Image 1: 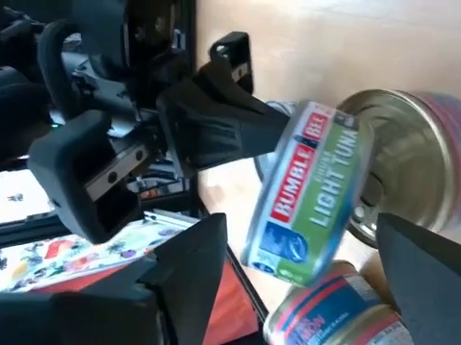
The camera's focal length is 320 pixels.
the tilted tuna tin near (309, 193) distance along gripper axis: 0.5 inches
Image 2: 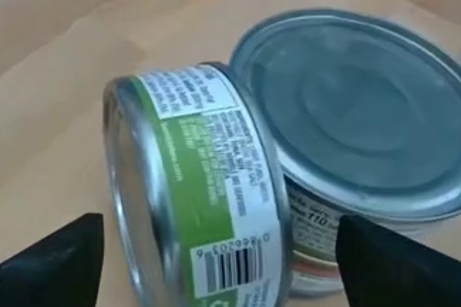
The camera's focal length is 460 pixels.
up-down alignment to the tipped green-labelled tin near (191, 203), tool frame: up by 0.3 inches
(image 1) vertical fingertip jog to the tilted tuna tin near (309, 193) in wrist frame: up by 0.3 inches
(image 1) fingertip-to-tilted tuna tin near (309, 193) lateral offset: right by 0.1 inches
